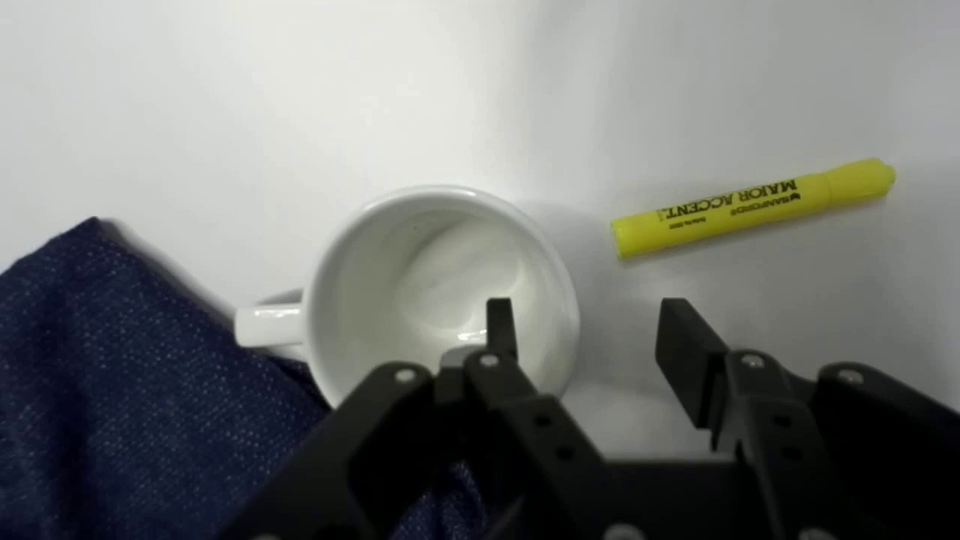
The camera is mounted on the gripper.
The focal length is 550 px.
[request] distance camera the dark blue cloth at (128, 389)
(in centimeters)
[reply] ~25.6 centimeters.
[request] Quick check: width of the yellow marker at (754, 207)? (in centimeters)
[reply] ~1.7 centimeters.
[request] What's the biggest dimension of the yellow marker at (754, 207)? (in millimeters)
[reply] ~121 millimeters.
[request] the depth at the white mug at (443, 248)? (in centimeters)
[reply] ~26.5 centimeters.
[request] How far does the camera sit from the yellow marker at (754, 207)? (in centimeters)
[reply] ~23.7 centimeters.
